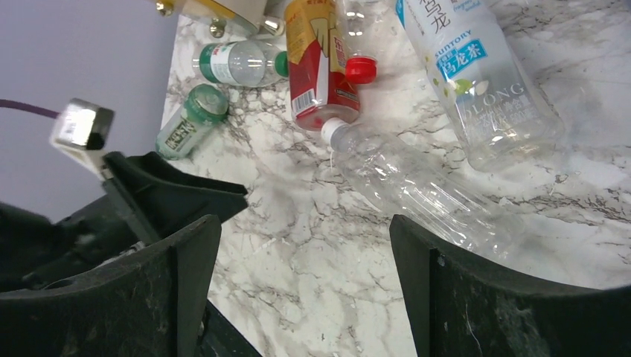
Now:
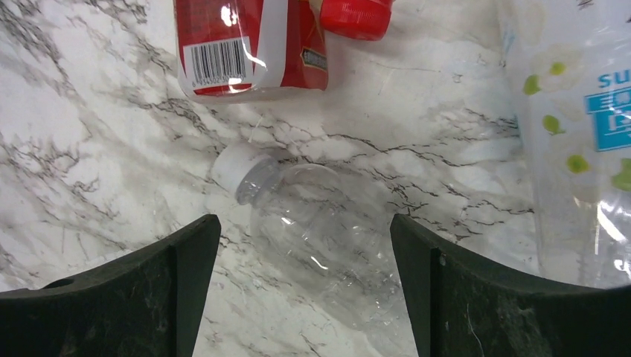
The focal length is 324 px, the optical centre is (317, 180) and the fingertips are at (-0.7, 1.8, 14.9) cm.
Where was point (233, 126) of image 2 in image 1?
[323, 147]
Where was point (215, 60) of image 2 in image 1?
[302, 101]
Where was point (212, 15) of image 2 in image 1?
[301, 85]
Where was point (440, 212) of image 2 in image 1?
[433, 161]
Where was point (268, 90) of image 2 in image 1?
[326, 109]
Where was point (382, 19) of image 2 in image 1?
[371, 70]
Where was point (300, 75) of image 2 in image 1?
[336, 99]
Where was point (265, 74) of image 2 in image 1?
[321, 100]
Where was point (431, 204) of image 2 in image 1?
[426, 157]
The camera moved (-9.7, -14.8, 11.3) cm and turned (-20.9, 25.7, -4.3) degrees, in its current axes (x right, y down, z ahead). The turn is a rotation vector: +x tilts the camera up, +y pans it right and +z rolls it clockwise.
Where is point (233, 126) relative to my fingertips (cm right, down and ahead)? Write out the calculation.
Match in image 1: (323, 147)
Lens distortion: small
Corrected for the turn = (323, 147) rotated by (20.9, -25.7, 4.3) degrees = (166, -2)
Shift in y = -2 - 126 = -128 px
Pixels from centre = -2 - 180 = -182 px
Depth = (focal length · move down - pixels from centre · move ahead) / shift = (324 · (-14.8) - (-182) · 11.3) / (-128) = (-4795.2 - (-2056.6)) / (-128) = -2738.6 / (-128) = 21.4 cm
Right of the camera = (x - centre x) · depth / focal length = (233 - 317) · 21.4 / 324 = -5.5 cm
Down from the camera = (y - centre y) · depth / focal length = (126 - 180) · 21.4 / 324 = -3.6 cm
From the fingertips = (right, down, depth) - fingertips = (-5.5, -3.6, 21.4) - (-0.7, 1.8, 14.9) = (-4.8, -5.4, 6.5) cm
Between the fingers? no
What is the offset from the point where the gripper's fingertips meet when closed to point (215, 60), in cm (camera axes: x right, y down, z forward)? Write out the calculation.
Match in image 1: (302, 101)
Lens distortion: small
Corrected for the turn = (302, 101) rotated by (20.9, -25.7, 4.3) degrees = (135, -78)
Shift in y = -78 - 60 = -138 px
Pixels from centre = -78 - 180 = -258 px
Depth = (focal length · move down - pixels from centre · move ahead) / shift = (324 · (-14.8) - (-258) · 11.3) / (-138) = (-4795.2 - (-2915.4)) / (-138) = -1879.8 / (-138) = 13.6 cm
Right of the camera = (x - centre x) · depth / focal length = (215 - 317) · 13.6 / 324 = -4.3 cm
Down from the camera = (y - centre y) · depth / focal length = (60 - 180) · 13.6 / 324 = -5.0 cm
From the fingertips = (right, down, depth) - fingertips = (-4.3, -5.0, 13.6) - (-0.7, 1.8, 14.9) = (-3.6, -6.8, -1.3) cm
Between the fingers? no
